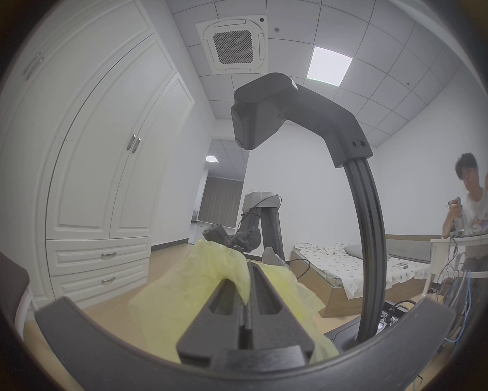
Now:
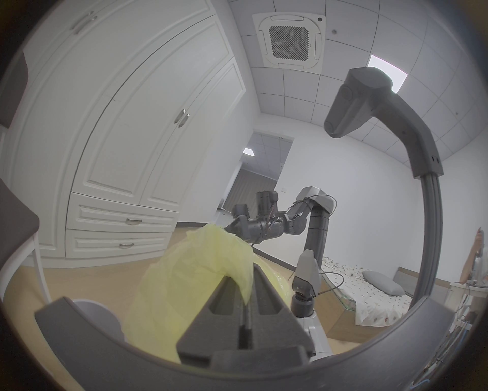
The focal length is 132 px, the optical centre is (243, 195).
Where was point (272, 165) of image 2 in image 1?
[237, 168]
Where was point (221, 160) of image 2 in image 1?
[184, 173]
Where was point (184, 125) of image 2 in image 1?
[137, 149]
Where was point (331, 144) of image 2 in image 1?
[287, 138]
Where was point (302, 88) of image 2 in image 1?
hidden
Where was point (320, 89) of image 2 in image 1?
hidden
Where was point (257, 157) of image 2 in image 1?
[221, 162]
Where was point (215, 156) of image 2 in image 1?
[177, 172]
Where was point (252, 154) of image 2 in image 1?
[216, 161]
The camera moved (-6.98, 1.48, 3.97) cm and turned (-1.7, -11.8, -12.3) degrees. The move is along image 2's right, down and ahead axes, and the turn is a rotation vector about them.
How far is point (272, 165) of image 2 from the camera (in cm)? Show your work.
Same point in image 1: (237, 168)
Lens distortion: small
Without the rotation = (237, 168) rotated by (1.7, 11.8, 12.3) degrees = (271, 166)
Shift in x = 271 - 272 = -1 px, too small to triangulate
Estimated depth ≈ 551.9 cm
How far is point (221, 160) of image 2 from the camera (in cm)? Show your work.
Same point in image 1: (184, 173)
Lens distortion: small
Without the rotation = (184, 173) rotated by (1.7, 11.8, 12.3) degrees = (220, 162)
Shift in y = 162 - 160 = 2 px, too small to triangulate
Estimated depth ≈ 224.6 cm
